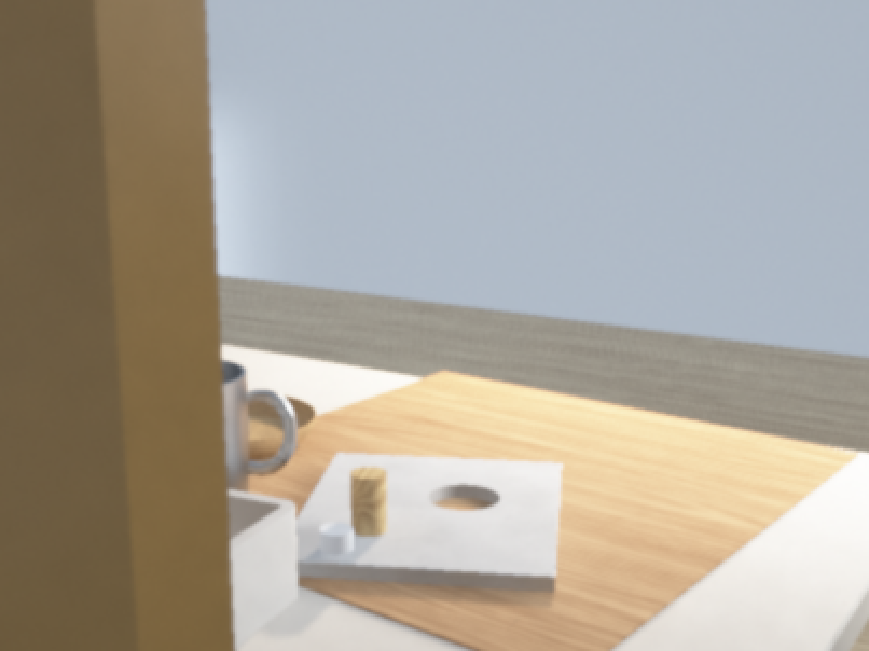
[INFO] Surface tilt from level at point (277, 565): 90°
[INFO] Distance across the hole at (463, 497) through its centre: 0.051 metres
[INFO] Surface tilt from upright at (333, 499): 90°
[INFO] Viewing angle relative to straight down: 77°
